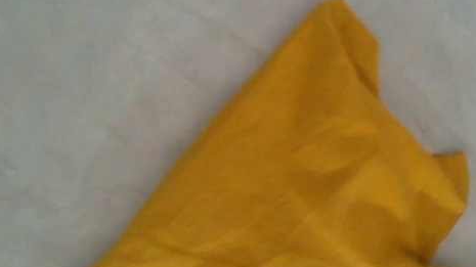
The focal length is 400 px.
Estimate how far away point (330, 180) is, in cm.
24.7
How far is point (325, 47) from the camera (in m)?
0.24
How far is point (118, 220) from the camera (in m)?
0.24
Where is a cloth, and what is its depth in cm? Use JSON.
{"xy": [270, 265], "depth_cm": 24.8}
